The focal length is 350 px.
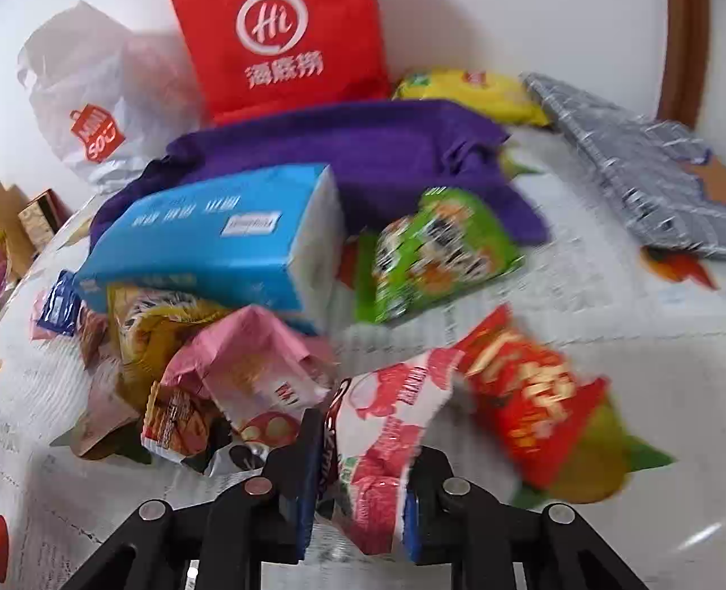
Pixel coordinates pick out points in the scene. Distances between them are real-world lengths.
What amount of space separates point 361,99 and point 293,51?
9.9cm

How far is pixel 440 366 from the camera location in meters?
0.097

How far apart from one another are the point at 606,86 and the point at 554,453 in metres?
0.559

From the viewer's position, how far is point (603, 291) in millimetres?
168

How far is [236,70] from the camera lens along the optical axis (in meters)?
0.339

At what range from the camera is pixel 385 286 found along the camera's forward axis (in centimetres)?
16.5

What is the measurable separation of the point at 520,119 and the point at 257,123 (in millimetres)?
308

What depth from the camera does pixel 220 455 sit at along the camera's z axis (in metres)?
0.104

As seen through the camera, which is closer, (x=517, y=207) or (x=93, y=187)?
(x=517, y=207)

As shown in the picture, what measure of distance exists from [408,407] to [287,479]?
38 millimetres

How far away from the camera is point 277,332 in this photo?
0.343ft

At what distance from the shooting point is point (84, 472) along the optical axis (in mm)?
123

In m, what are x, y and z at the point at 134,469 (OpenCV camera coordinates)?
(-0.112, 0.082, 0.127)

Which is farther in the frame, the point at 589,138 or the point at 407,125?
the point at 407,125

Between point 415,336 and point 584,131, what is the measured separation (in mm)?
253

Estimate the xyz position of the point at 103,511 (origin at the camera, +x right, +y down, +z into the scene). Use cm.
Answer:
(-12.6, 10.0, 10.9)

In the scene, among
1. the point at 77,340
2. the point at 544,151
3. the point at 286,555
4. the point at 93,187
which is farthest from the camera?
the point at 93,187

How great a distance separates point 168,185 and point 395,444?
372 millimetres

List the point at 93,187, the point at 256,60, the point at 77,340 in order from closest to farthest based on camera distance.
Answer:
the point at 77,340
the point at 256,60
the point at 93,187

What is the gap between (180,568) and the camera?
5.1 cm

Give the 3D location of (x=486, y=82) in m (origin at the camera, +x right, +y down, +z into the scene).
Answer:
(0.152, -0.268, 0.358)

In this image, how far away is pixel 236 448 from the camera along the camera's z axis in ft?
0.352
